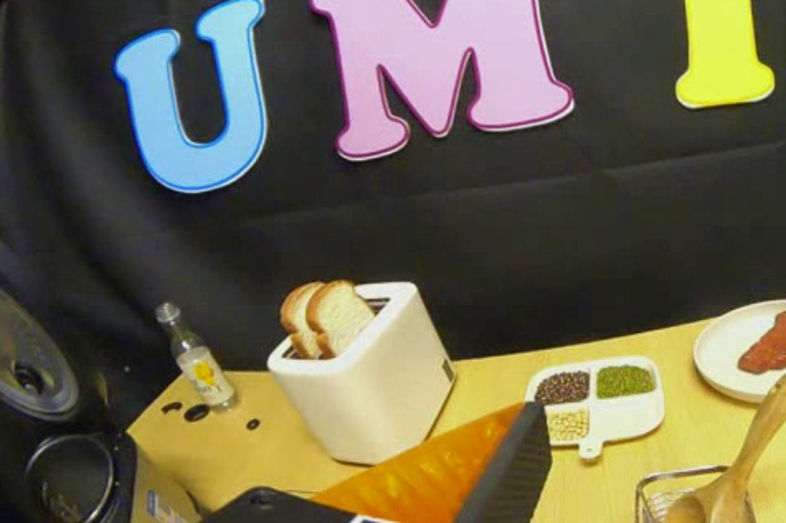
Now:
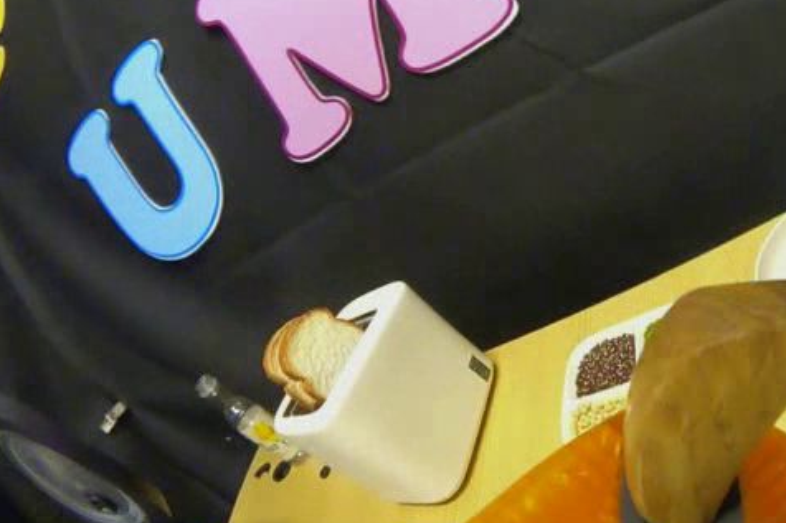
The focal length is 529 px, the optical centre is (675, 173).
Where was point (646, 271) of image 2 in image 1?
[598, 334]
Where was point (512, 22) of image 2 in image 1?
[564, 116]
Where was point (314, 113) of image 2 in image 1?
[377, 124]
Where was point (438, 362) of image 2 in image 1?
[425, 355]
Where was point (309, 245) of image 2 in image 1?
[316, 228]
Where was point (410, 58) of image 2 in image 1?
[476, 114]
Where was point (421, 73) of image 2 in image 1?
[480, 129]
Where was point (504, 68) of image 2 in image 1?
[543, 148]
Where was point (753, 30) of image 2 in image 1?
[734, 175]
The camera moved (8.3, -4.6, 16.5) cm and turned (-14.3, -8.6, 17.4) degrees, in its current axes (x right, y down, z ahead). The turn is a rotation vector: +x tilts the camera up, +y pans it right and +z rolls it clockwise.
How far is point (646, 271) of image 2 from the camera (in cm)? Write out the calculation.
Match in image 1: (598, 334)
Lens distortion: too large to triangulate
Depth ≈ 69.2 cm
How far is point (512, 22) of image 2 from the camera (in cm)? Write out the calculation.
Match in image 1: (564, 116)
Lens distortion: too large to triangulate
Depth ≈ 54.6 cm
